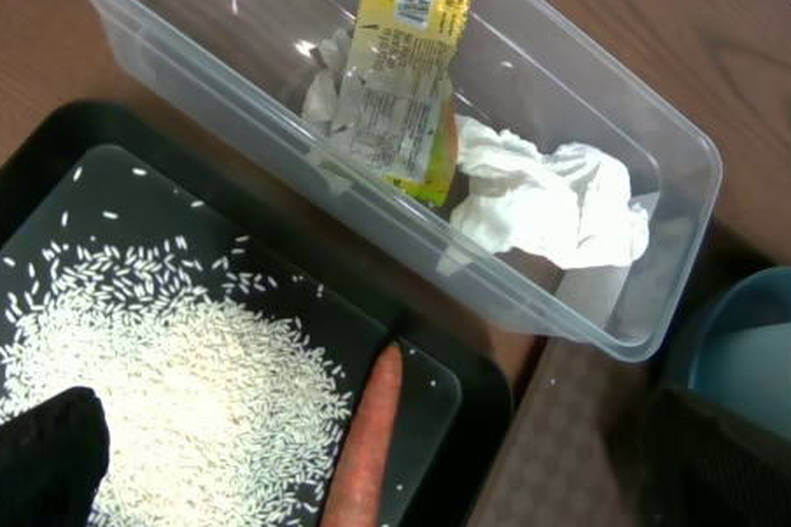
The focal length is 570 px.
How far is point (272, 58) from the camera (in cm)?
33.5
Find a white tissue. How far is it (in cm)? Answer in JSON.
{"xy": [546, 205], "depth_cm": 30.8}
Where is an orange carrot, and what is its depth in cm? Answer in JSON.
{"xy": [368, 452], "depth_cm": 28.7}
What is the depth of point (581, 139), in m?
0.338
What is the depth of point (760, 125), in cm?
45.1
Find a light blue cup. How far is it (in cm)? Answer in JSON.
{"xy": [783, 370], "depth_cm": 29.9}
